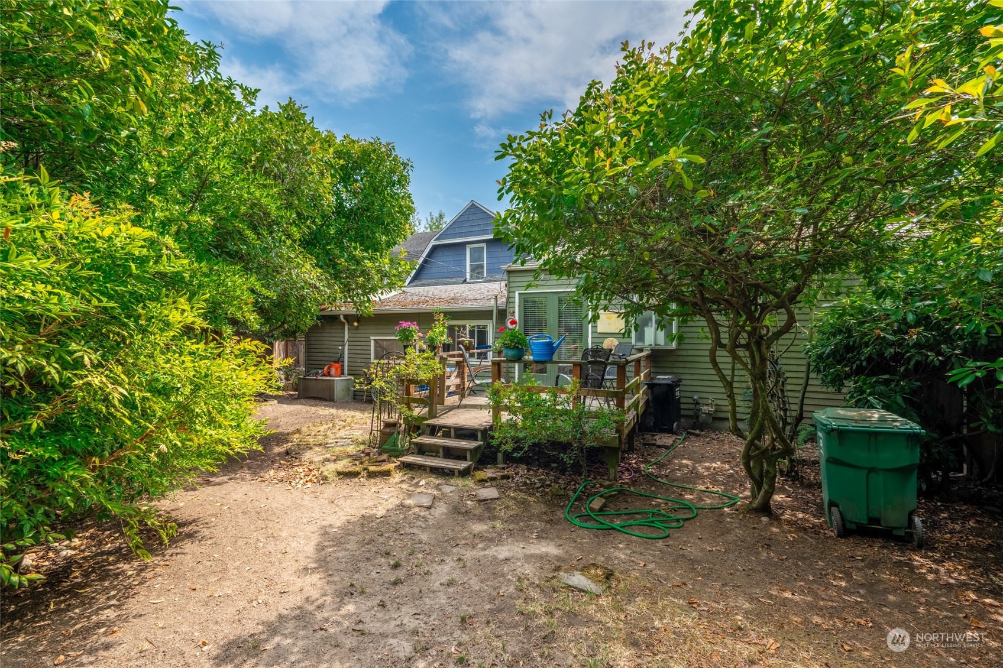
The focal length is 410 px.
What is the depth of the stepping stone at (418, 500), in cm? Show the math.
Opposite edges: (403, 500), (433, 502)
Physical span ≈ 32.8 cm
Apparent span = √((433 − 403)² + (502 − 500)²) = 30 px
Depth = focal length × physical span ÷ apparent span = 410 × 32.8 ÷ 30 = 448.3 cm
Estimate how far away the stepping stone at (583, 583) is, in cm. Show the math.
Opposite edges: (557, 573), (602, 588)
Physical span ≈ 34.4 cm
Apparent span = √((602 − 557)² + (588 − 573)²) = 47 px
Depth = focal length × physical span ÷ apparent span = 410 × 34.4 ÷ 47 = 300.1 cm
